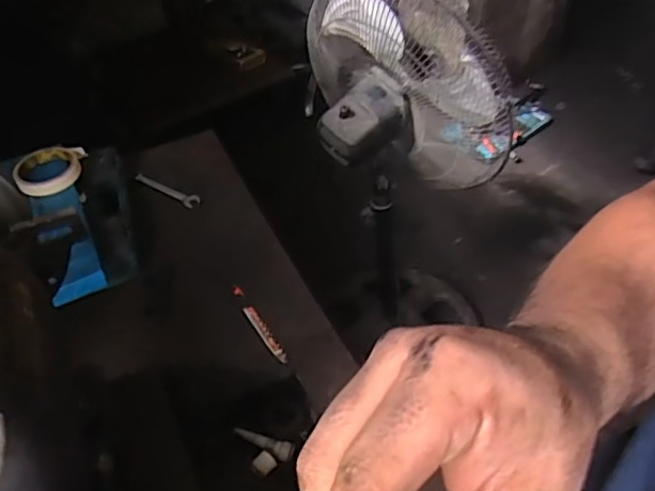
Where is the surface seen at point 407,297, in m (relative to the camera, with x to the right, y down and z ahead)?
(0.234, 0.151, 1.751)

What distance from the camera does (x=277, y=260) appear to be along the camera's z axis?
0.86 m

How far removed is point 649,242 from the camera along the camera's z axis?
1.065 ft

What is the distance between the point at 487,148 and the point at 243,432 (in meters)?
1.95

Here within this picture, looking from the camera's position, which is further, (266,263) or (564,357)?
(266,263)

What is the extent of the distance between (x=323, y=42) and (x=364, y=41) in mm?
98

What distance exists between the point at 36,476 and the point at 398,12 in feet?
3.27

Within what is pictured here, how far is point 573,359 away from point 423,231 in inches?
76.13

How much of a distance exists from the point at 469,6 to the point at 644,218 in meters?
1.94

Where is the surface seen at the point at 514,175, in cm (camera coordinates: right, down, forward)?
(67.9, -25.4, 218.0)

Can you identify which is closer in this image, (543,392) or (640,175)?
(543,392)

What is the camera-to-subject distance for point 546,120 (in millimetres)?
2352

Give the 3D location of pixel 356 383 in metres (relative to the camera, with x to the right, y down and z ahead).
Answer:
(0.010, 0.046, 0.199)

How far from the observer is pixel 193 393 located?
1.408ft

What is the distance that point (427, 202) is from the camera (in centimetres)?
207.7

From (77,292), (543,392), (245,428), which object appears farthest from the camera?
(77,292)

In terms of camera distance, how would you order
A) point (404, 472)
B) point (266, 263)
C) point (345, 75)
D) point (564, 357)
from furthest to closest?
1. point (345, 75)
2. point (266, 263)
3. point (564, 357)
4. point (404, 472)

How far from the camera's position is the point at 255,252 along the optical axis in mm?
876

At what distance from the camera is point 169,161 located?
104.0cm

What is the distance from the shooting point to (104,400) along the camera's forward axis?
382 mm

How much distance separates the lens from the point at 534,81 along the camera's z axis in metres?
2.53

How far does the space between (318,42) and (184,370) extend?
3.114ft
